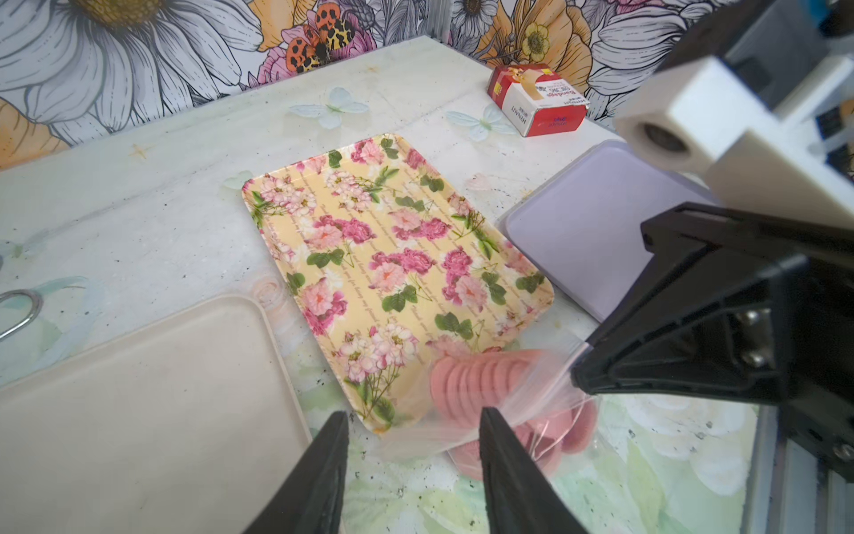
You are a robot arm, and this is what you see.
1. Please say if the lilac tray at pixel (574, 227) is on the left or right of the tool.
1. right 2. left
1. right
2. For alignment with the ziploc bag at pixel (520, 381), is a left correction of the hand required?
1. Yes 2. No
2. No
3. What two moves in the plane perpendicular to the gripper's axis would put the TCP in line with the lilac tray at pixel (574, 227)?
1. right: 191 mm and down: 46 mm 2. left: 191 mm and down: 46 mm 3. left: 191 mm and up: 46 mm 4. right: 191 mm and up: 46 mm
1. right: 191 mm and down: 46 mm
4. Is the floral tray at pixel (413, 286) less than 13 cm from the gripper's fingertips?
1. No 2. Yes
1. No
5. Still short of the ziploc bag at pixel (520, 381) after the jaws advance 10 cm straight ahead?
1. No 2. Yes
1. No
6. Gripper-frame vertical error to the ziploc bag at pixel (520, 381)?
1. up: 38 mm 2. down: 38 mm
2. down: 38 mm
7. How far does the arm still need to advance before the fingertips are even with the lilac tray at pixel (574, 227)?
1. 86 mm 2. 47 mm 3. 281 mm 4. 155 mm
3. 281 mm
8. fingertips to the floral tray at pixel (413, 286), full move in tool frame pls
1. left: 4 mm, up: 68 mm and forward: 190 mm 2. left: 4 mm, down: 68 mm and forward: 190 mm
2. left: 4 mm, down: 68 mm and forward: 190 mm
